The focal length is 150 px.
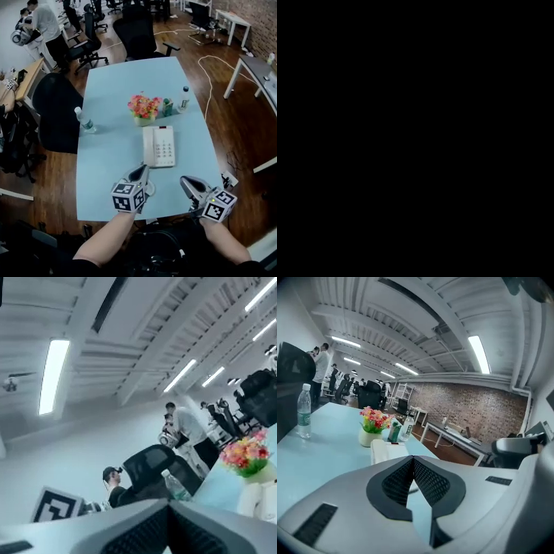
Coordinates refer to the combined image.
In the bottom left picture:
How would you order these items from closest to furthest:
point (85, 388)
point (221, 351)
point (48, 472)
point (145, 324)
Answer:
point (145, 324) < point (48, 472) < point (85, 388) < point (221, 351)

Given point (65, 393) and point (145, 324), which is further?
point (65, 393)

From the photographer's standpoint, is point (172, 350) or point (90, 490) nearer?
point (90, 490)

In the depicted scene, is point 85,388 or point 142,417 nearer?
point 85,388

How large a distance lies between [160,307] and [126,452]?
2.774 meters

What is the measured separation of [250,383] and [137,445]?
2653 millimetres

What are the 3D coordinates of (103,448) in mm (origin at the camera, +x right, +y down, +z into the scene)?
(-698, 642, 3065)

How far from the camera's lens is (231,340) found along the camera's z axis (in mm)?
3898

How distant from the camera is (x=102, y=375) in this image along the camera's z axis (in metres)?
3.080

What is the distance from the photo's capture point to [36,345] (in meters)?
1.825

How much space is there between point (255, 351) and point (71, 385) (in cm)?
516.3

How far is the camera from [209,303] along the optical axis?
102.81 inches

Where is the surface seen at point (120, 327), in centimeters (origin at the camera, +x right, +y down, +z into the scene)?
(-25.8, -114.2, 190.0)

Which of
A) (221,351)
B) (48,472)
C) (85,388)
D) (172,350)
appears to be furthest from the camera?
(221,351)

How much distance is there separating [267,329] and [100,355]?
16.109ft

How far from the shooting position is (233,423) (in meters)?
1.903

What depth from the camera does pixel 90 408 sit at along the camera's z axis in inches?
137.06

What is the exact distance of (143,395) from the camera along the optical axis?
14.410 feet

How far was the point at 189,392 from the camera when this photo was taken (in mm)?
4546

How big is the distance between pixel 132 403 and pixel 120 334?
7.167 feet

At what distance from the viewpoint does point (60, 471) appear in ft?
8.192

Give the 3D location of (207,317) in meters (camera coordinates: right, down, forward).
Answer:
(1.498, -2.298, 3.016)

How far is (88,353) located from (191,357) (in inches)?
109.68
